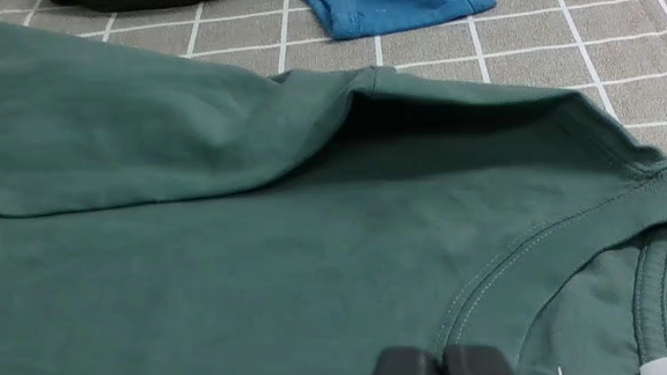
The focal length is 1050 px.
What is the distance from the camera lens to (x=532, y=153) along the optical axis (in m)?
0.43

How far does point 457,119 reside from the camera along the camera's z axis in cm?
44.0

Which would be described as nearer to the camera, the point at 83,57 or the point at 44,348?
the point at 44,348

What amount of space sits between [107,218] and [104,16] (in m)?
0.20

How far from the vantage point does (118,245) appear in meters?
0.41

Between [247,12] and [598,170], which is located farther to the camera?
[247,12]

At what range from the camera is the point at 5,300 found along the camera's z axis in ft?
1.30

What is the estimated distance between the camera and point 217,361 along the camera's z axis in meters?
0.35

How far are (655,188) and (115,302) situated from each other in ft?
0.67

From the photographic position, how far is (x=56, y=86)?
0.48m

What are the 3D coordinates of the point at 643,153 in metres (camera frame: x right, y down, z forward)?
(0.121, -0.013, 0.403)

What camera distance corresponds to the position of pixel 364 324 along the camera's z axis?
35.8cm

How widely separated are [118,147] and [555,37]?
211mm

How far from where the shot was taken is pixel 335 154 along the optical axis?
0.44 meters

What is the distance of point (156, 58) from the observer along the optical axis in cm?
51.2

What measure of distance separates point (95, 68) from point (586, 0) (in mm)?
246

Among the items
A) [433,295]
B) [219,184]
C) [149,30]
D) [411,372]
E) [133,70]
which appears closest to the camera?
[411,372]

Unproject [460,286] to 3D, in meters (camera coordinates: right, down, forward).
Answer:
(0.045, 0.035, 0.368)

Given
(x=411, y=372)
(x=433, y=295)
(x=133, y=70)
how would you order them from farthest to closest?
(x=133, y=70) → (x=433, y=295) → (x=411, y=372)

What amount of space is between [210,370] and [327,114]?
0.407 ft

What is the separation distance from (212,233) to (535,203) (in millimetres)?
125

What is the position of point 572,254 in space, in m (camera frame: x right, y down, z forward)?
(0.085, 0.024, 0.369)

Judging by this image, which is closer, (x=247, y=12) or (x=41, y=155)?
(x=41, y=155)
